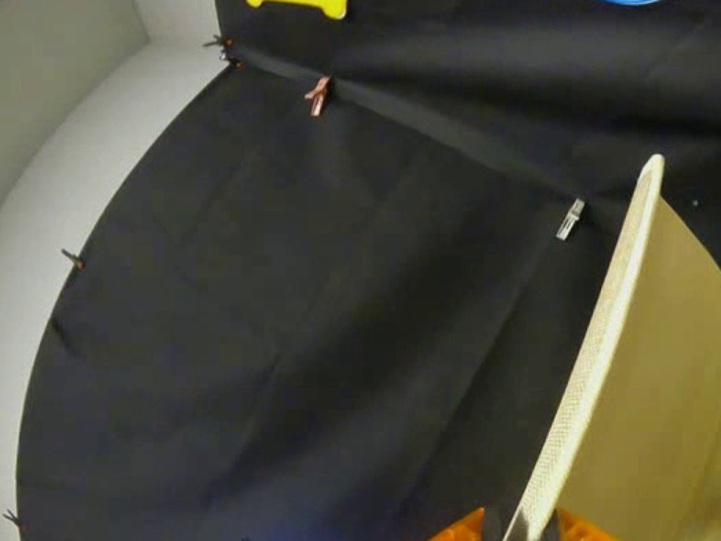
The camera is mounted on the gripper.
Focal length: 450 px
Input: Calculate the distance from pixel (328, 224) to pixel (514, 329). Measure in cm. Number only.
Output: 51.1
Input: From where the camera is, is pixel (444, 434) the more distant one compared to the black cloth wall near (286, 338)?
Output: no
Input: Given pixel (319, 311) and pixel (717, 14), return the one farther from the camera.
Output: pixel (319, 311)
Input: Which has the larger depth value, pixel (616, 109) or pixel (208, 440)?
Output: pixel (208, 440)
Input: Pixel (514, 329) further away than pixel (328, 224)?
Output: no
